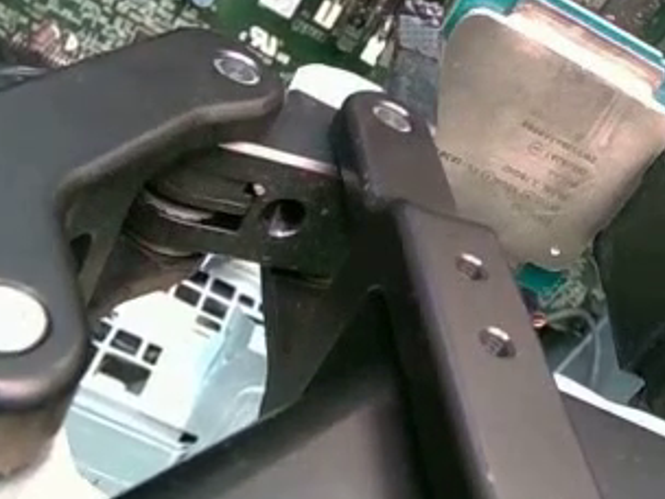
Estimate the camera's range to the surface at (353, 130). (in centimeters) Around 10.3 centimeters.
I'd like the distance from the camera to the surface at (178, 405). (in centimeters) That's 34.8 centimeters.
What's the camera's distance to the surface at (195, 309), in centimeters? 39.0 centimeters or so.
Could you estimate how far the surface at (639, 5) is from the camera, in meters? Roughly 0.296 meters.
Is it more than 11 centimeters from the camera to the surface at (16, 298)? no
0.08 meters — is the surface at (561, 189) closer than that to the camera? no
